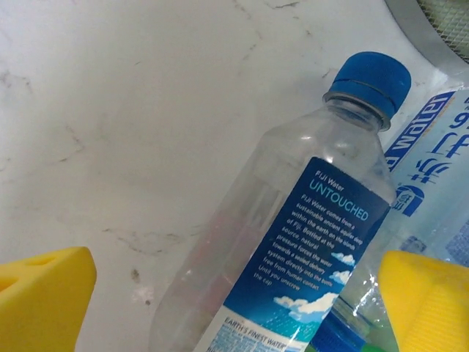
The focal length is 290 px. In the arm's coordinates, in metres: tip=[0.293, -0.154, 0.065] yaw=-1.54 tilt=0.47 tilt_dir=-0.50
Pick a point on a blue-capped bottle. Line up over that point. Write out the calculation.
Blue-capped bottle: at (256, 287)
Where the gripper would land: (228, 250)
Gap right in the image ≈ 0.008 m
Gap up in the image ≈ -0.010 m
Image right, in the arm's axes = (cos(yaw), sin(yaw)) = (cos(-1.54), sin(-1.54)) = (0.031, -1.000)
Image up, in the arm's axes = (-sin(yaw), cos(yaw)) = (1.000, 0.031)
Move = gap right × image right + gap up × image up = 0.008 × (0.031, -1.000) + (-0.010) × (1.000, 0.031) = (-0.010, -0.008) m
Goal = tip + move = (0.293, -0.154) + (-0.010, -0.008) = (0.283, -0.162) m
Distance to move = √((-0.010)² + (-0.008)²) = 0.013 m
Lined up before the move (within 0.02 m)? 0.013 < 0.02, so yes
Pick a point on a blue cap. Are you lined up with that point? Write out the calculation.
Blue cap: at (371, 77)
Where the gripper would land: (228, 250)
Gap right in the image ≈ 0.059 m
Gap up in the image ≈ 0.067 m
Image right, in the arm's axes = (cos(yaw), sin(yaw)) = (cos(-1.54), sin(-1.54)) = (0.031, -1.000)
Image up, in the arm's axes = (-sin(yaw), cos(yaw)) = (1.000, 0.031)
Move = gap right × image right + gap up × image up = 0.059 × (0.031, -1.000) + 0.067 × (1.000, 0.031) = (0.069, -0.057) m
Goal = tip + move = (0.293, -0.154) + (0.069, -0.057) = (0.362, -0.211) m
Distance to move = √(0.069² + (-0.057)²) = 0.089 m
Lined up (within 0.02 m)? 0.089 ≥ 0.02, so no
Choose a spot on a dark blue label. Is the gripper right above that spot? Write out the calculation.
Dark blue label: at (294, 278)
Where the gripper would land: (228, 250)
Gap right in the image ≈ 0.021 m
Gap up in the image ≈ -0.008 m
Image right, in the arm's axes = (cos(yaw), sin(yaw)) = (cos(-1.54), sin(-1.54)) = (0.031, -1.000)
Image up, in the arm's axes = (-sin(yaw), cos(yaw)) = (1.000, 0.031)
Move = gap right × image right + gap up × image up = 0.021 × (0.031, -1.000) + (-0.008) × (1.000, 0.031) = (-0.007, -0.021) m
Goal = tip + move = (0.293, -0.154) + (-0.007, -0.021) = (0.286, -0.175) m
Distance to move = √((-0.007)² + (-0.021)²) = 0.022 m
Lined up (within 0.02 m)? 0.022 ≥ 0.02, so no
